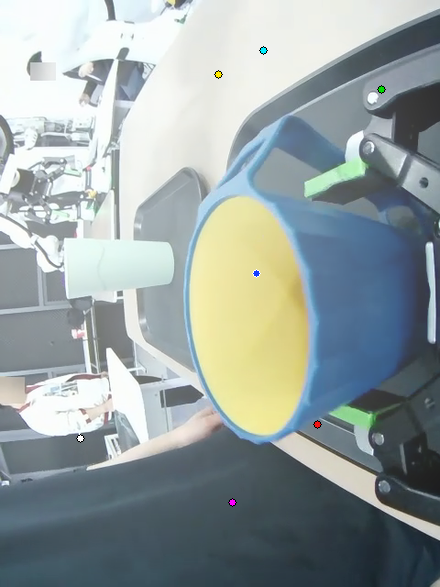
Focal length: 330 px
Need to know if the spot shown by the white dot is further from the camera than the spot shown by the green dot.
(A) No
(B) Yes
B
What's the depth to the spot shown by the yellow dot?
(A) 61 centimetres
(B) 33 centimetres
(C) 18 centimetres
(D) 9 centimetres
B
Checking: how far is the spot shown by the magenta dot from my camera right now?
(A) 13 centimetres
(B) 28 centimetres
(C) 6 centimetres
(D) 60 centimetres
B
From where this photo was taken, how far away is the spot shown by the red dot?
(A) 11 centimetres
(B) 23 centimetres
B
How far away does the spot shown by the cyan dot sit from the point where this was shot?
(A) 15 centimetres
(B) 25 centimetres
B
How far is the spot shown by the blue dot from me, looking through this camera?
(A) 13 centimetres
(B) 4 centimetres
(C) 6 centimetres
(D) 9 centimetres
A
